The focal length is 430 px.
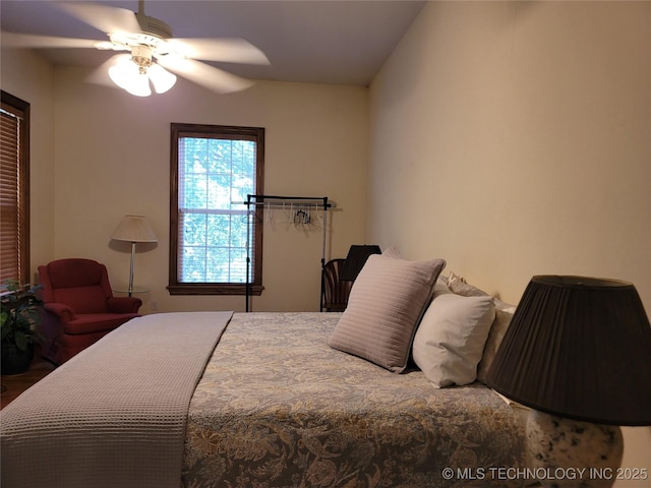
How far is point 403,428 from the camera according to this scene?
1335 mm

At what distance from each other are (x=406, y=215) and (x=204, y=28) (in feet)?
6.93

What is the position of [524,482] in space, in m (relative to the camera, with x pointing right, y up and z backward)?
(0.62, -0.75, -1.34)

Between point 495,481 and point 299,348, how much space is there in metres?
0.98

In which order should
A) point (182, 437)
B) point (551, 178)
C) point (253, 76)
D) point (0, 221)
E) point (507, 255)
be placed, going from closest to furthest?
1. point (182, 437)
2. point (551, 178)
3. point (507, 255)
4. point (0, 221)
5. point (253, 76)

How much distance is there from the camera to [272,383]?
1.56 meters

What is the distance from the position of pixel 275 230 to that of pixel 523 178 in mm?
3177

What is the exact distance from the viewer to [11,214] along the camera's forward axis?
368cm

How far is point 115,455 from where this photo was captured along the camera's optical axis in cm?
126

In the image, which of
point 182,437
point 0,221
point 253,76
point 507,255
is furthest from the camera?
point 253,76

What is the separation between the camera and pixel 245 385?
1524 millimetres

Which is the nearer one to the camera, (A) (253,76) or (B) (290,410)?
(B) (290,410)

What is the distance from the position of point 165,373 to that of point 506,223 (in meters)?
1.54

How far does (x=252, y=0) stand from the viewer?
9.45 feet

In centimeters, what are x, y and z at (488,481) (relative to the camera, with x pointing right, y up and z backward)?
(51, -74, -134)

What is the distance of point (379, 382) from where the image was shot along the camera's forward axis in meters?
1.60

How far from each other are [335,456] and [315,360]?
0.56 m

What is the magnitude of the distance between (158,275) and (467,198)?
339 centimetres

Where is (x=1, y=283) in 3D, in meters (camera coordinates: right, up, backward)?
(-2.68, -0.32, -3.54)

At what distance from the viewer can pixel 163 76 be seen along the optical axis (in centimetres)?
253

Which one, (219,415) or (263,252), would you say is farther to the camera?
(263,252)

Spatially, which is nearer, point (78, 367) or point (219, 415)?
point (219, 415)

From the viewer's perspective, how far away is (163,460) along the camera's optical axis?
126 cm
